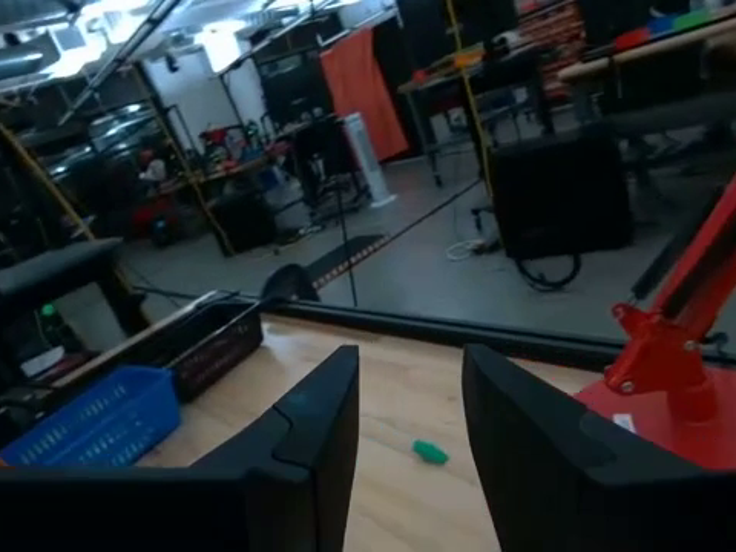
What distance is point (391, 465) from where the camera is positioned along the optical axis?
1.182 ft

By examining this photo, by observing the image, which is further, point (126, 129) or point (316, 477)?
point (126, 129)

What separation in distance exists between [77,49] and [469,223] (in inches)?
158.59

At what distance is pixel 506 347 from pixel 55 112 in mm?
5522

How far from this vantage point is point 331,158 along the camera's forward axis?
5086 mm

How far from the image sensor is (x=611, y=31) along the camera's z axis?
254.2cm

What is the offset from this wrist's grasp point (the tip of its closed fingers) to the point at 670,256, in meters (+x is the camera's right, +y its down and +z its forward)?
(0.144, -0.029, 0.143)

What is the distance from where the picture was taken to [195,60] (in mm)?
5006

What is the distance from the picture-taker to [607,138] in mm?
2257

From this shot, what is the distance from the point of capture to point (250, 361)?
0.606 meters

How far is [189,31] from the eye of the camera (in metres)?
4.934

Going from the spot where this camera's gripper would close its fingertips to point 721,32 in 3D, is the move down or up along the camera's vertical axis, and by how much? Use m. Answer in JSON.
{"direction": "up", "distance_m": 1.042}

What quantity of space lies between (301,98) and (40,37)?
2.412m

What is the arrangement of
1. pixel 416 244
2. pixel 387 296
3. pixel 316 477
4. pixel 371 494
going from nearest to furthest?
pixel 316 477
pixel 371 494
pixel 387 296
pixel 416 244

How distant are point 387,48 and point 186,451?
5.329 m

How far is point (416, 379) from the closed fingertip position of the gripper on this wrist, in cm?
35.2

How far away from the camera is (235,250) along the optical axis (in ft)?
16.593

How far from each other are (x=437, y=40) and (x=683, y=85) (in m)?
1.328

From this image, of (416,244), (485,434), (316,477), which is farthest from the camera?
(416,244)

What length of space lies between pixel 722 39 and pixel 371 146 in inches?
138.29

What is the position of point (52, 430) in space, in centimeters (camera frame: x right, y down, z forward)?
(-33.1, 16.2, 51.4)

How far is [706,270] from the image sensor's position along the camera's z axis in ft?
0.779

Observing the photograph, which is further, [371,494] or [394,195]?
[394,195]

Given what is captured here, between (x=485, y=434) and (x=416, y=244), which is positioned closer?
(x=485, y=434)

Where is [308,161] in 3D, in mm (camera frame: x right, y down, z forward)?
(-602, -1162, 5063)

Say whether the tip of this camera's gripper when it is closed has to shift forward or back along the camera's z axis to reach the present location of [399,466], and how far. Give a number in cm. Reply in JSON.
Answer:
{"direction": "forward", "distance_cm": 24.7}

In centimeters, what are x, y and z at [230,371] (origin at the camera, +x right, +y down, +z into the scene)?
(-16.5, 11.5, 59.7)
